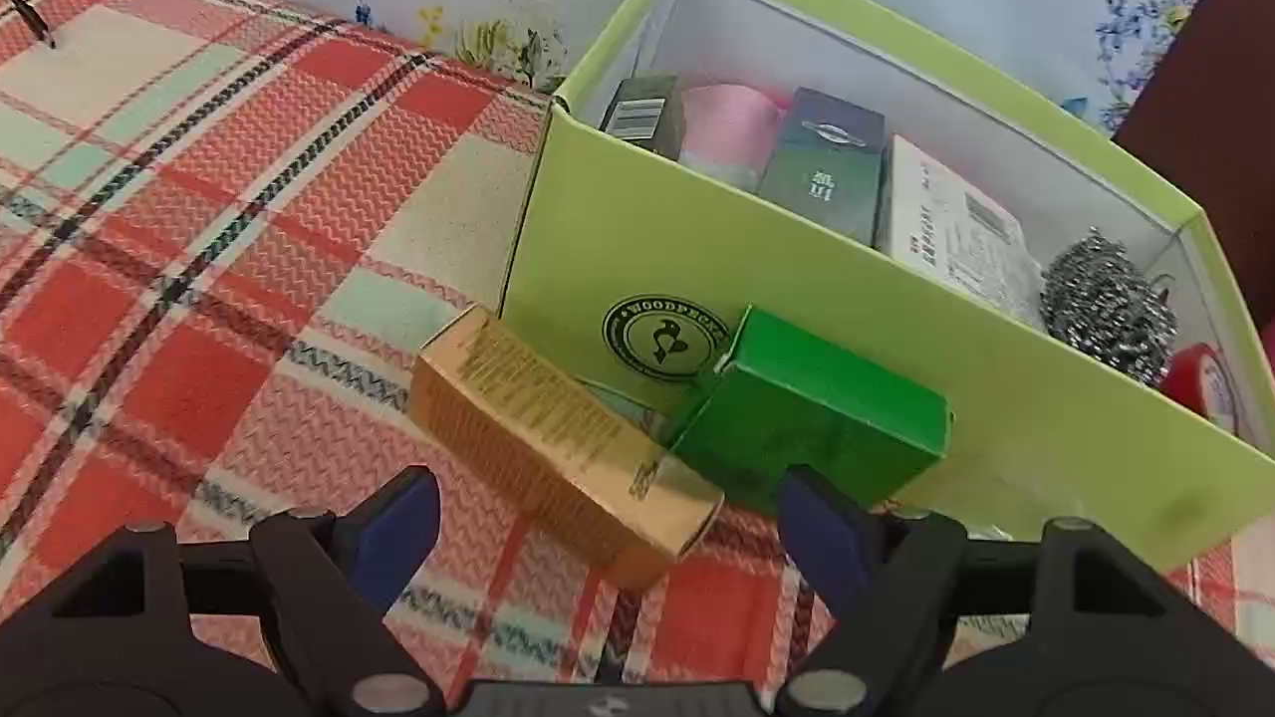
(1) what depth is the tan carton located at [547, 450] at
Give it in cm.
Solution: 16.9
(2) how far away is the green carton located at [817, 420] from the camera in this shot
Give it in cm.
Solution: 17.0
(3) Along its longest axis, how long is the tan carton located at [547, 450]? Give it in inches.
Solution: 3.1
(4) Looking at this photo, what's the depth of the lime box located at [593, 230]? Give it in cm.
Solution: 17.6
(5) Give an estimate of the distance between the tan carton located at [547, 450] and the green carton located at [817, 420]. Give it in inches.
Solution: 2.5
